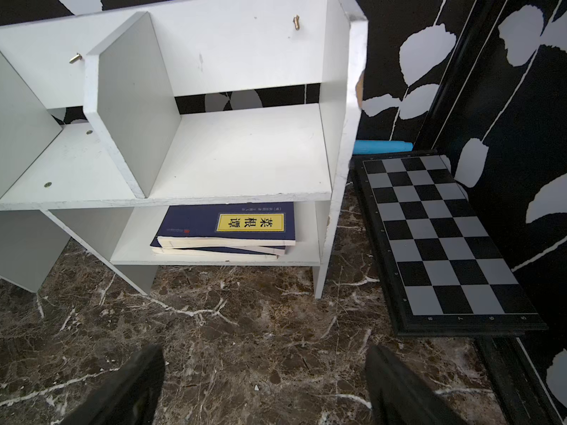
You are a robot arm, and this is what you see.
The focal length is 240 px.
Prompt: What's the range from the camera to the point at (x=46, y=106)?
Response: about 28.7 cm

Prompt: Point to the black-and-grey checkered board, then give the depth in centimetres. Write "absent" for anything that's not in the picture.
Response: (x=439, y=236), 43.6 cm

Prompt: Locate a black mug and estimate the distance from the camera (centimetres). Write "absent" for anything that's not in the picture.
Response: absent

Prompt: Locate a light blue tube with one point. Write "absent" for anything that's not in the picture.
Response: (x=382, y=146)

